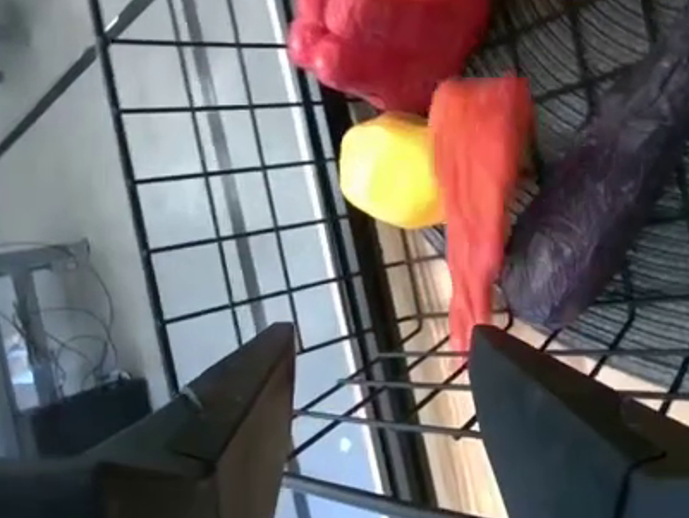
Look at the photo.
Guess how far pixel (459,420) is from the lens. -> around 28.1 cm
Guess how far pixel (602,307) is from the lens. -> around 22.1 cm
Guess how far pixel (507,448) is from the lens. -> around 8.8 cm
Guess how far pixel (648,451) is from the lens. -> around 6.1 cm
